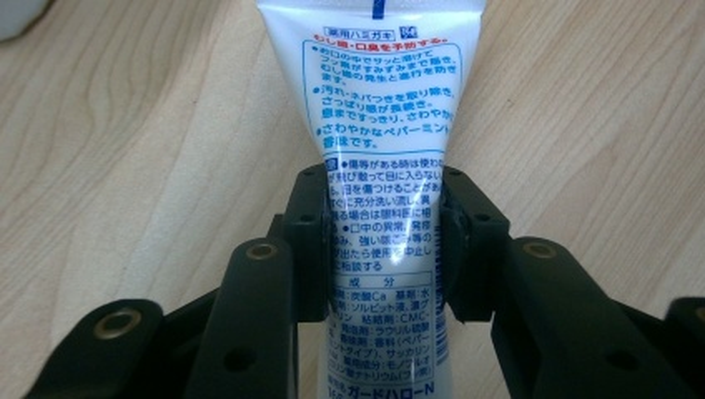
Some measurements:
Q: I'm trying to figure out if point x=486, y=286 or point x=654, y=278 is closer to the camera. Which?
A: Point x=486, y=286.
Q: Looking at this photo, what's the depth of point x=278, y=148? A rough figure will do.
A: 0.13 m.
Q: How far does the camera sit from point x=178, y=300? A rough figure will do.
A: 0.12 m.
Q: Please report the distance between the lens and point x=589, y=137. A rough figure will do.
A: 0.13 m.
